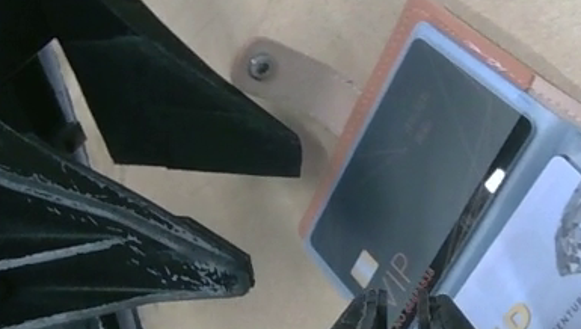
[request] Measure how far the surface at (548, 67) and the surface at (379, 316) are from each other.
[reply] 10.3 cm.
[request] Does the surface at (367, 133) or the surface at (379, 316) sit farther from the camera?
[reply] The surface at (367, 133).
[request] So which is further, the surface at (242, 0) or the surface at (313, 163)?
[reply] The surface at (242, 0).
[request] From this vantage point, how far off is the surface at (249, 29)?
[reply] 30.8 cm.
